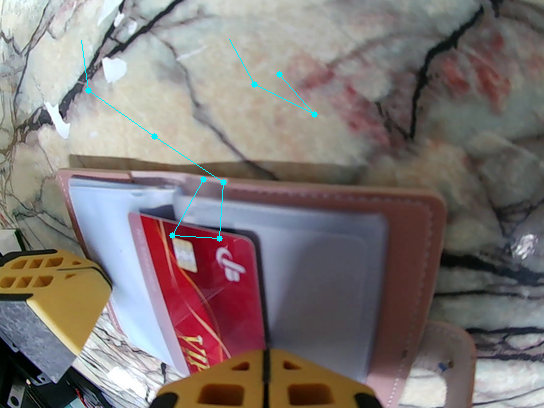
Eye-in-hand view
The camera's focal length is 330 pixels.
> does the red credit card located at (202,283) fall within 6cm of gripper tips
yes
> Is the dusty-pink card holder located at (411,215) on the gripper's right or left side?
right
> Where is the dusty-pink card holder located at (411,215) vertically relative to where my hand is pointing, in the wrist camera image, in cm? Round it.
up: 4
